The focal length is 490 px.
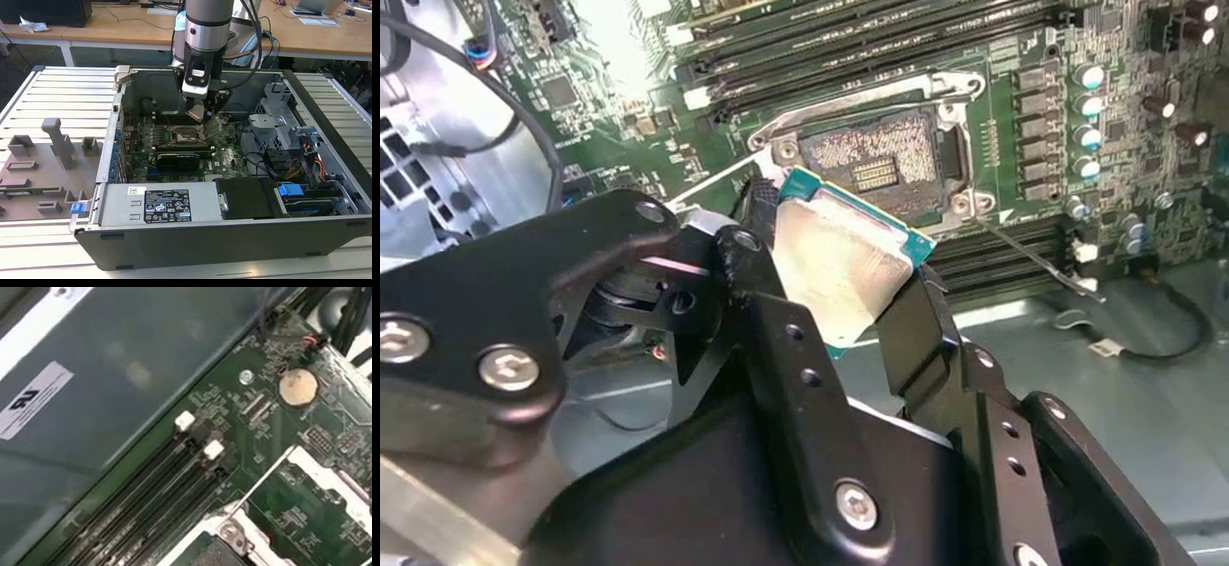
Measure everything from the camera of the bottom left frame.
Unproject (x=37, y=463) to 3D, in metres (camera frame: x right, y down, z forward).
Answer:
(-0.057, 0.015, 0.195)

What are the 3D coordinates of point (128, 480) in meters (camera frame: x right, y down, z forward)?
(-0.030, 0.029, 0.257)

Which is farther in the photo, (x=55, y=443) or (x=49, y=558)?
(x=49, y=558)

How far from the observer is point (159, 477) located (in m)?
0.254

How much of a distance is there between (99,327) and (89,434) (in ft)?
0.228

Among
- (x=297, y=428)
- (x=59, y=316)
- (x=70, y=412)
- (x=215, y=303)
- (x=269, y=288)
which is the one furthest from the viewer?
(x=297, y=428)

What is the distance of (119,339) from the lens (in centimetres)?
17.0

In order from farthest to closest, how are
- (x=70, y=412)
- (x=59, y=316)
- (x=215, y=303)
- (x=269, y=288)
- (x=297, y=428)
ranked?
(x=297, y=428), (x=269, y=288), (x=215, y=303), (x=70, y=412), (x=59, y=316)

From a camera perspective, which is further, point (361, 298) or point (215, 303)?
point (361, 298)

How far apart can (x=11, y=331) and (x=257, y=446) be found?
0.522 feet

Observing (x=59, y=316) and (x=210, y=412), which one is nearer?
(x=59, y=316)

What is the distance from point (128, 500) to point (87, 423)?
69mm

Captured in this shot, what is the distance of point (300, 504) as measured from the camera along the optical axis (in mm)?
246

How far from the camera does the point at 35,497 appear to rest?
0.221 meters

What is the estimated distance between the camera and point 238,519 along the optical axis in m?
0.246

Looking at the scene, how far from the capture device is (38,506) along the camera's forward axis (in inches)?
9.17

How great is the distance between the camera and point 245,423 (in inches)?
10.12

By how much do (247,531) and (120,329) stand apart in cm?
12.7

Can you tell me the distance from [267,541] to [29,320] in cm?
16.5

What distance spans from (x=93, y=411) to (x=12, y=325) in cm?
8.2

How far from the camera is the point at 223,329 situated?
0.241 meters

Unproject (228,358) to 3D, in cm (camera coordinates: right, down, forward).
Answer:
(2.3, -3.6, 26.4)

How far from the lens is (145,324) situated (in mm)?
175
